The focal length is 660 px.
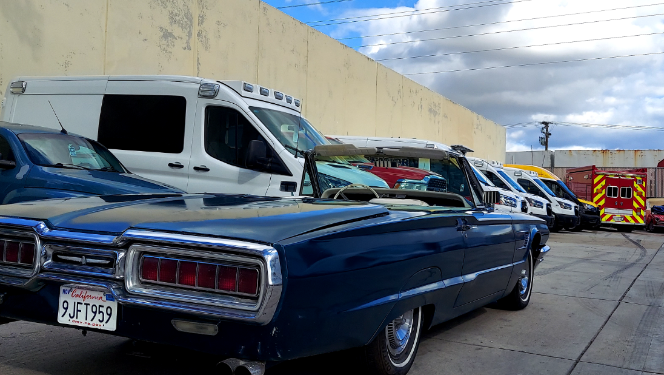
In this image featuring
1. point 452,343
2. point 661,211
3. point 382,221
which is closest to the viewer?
point 382,221

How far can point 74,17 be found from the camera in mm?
11972

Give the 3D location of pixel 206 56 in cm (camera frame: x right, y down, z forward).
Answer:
(-289, -304, 1530)

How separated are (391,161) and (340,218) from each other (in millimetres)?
1766

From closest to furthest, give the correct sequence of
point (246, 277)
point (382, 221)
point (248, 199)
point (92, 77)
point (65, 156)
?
point (246, 277) < point (382, 221) < point (248, 199) < point (65, 156) < point (92, 77)

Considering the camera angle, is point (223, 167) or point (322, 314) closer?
point (322, 314)

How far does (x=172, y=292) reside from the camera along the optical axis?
2.94m

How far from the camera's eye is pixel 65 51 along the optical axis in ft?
38.7

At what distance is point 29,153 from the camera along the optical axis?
23.0 feet

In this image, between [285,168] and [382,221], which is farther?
[285,168]

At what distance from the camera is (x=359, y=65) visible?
80.4 ft

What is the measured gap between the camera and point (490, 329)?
18.1 feet

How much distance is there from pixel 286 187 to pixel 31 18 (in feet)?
19.9

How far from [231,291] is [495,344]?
2.84 meters

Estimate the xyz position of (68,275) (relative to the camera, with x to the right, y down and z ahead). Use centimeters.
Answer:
(-123, 41, 315)

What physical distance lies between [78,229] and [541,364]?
3.12 meters

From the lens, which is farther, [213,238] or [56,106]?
[56,106]

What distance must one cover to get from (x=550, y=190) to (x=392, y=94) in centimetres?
930

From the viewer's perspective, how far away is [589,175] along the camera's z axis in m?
28.4

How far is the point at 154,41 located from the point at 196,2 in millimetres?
1845

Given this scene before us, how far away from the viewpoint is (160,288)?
2967mm

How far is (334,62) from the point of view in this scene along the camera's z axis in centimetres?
2246

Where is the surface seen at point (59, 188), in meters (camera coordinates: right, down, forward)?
(-2.74, 0.00, 6.78)
